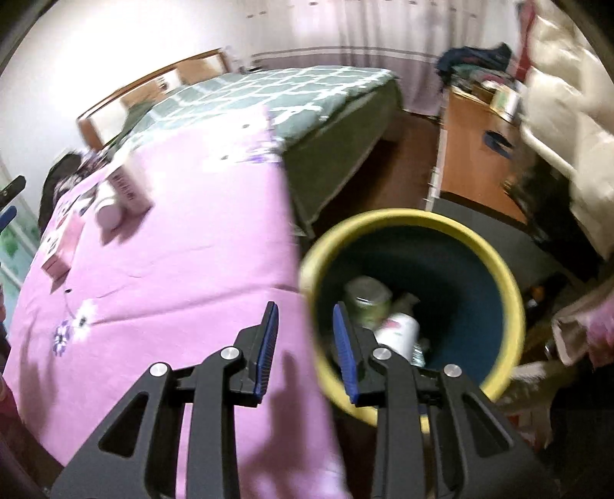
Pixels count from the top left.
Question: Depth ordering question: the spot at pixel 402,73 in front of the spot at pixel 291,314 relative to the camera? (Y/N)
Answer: N

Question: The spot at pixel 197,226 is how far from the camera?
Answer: ~21.4 centimetres

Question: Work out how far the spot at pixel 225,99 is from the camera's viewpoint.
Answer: ~133.0 centimetres

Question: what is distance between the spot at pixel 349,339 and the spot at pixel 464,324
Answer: ~25.4 centimetres

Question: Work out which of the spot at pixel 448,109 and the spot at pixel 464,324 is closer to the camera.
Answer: the spot at pixel 464,324

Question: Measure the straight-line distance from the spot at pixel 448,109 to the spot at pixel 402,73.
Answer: ~164.7 centimetres

